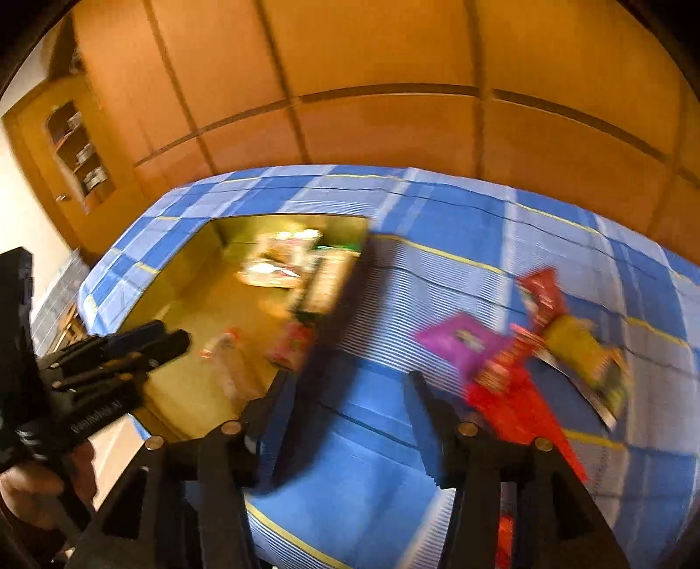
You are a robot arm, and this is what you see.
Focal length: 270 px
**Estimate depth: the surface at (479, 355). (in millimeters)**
186 millimeters.

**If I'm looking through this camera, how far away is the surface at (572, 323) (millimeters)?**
178 millimeters.

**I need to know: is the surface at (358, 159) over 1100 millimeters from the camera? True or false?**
False.

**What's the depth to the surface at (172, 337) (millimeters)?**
148 millimeters.

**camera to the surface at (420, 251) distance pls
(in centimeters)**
29.6 centimeters.

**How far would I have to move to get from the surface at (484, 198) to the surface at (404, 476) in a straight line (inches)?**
14.8 inches.

